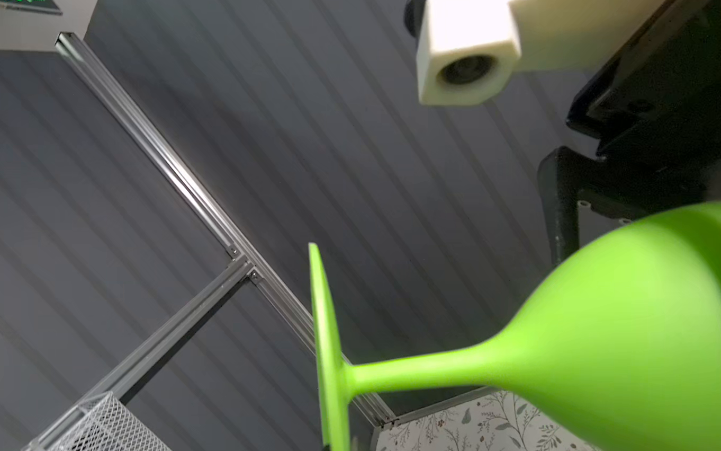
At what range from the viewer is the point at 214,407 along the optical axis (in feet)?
1.74

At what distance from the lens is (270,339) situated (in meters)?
0.69

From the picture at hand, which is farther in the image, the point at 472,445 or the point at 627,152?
the point at 472,445

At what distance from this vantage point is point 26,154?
1.663ft

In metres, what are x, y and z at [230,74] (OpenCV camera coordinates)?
(-0.222, -0.235, 0.616)

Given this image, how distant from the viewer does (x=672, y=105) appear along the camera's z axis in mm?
136

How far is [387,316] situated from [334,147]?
0.33 metres

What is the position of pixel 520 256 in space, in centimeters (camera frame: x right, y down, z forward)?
(26.4, 5.2, 60.3)

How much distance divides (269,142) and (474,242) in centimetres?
39.3

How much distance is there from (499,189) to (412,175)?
0.14 meters

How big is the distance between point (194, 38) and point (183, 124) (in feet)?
0.46

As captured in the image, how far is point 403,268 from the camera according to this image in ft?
2.18

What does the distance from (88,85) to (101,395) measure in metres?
0.54

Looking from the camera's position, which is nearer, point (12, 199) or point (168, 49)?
point (12, 199)

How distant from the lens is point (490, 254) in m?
0.61

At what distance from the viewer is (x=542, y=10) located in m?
0.12

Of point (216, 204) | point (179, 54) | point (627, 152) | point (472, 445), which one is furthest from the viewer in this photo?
point (216, 204)

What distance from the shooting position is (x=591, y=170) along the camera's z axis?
0.17m

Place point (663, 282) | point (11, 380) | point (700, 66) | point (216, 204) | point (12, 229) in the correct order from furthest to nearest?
point (216, 204), point (12, 229), point (11, 380), point (700, 66), point (663, 282)

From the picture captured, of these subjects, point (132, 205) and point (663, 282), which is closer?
point (663, 282)

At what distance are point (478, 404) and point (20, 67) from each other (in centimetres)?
93.7

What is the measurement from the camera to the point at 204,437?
49.5cm

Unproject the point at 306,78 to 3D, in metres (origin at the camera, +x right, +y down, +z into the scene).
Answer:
(-0.087, -0.216, 0.586)
